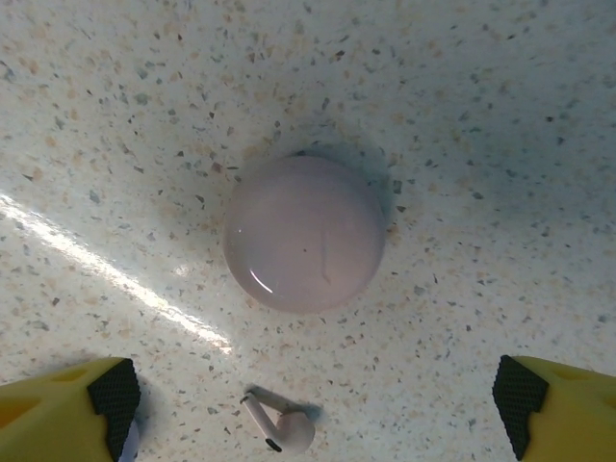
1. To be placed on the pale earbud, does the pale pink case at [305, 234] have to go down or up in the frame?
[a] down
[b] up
[a]
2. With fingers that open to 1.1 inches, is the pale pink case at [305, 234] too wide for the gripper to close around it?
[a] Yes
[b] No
[a]
